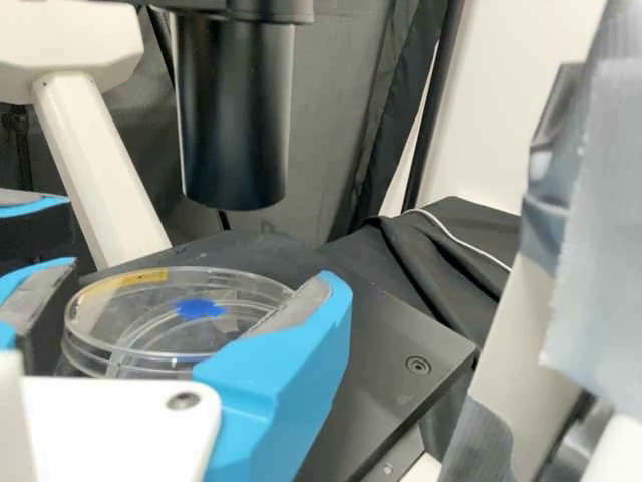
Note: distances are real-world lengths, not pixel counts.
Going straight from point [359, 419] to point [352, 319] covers 63 millimetres.
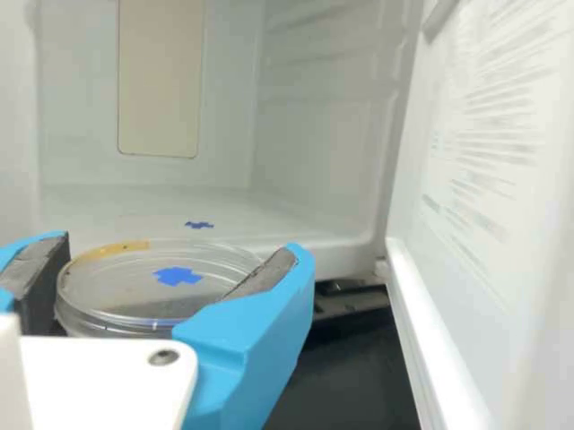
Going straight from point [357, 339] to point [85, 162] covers 352 millimetres.
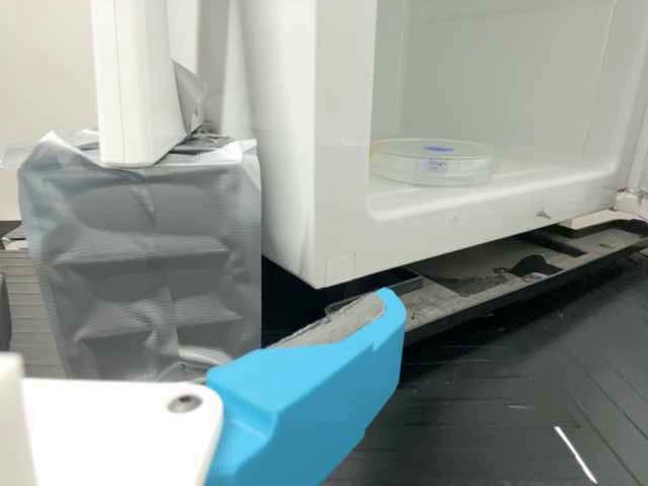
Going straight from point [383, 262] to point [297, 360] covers 168 millimetres.
